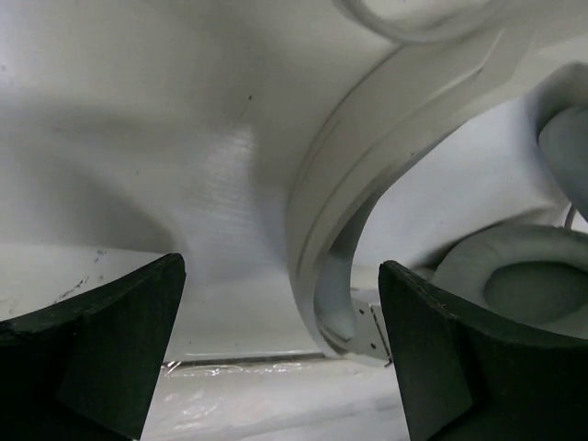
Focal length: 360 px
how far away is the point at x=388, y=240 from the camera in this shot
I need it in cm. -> approx. 19.8 cm
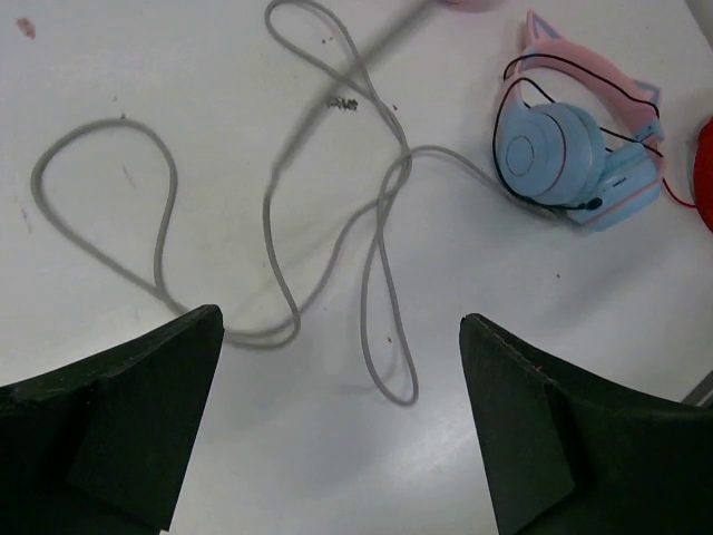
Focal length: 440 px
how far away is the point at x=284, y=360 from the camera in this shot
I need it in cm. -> approx. 29.9 cm
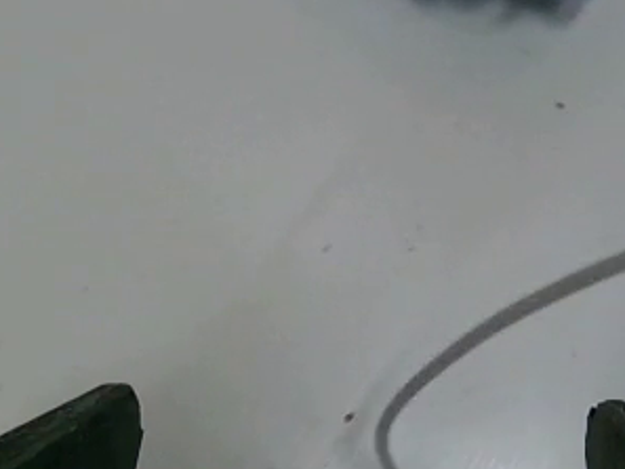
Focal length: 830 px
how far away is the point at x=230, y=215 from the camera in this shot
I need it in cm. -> approx. 29.2 cm
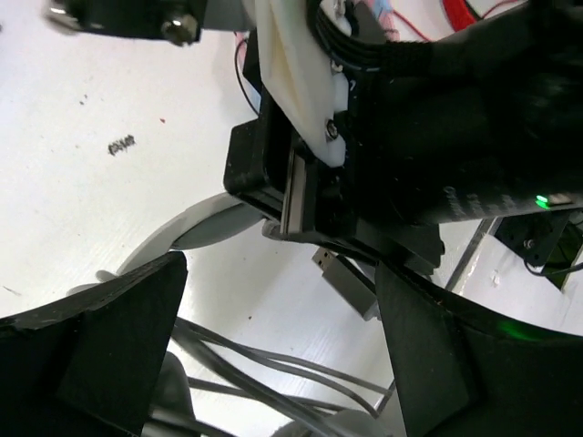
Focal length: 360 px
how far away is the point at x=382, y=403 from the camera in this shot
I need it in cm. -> approx. 39.4 cm
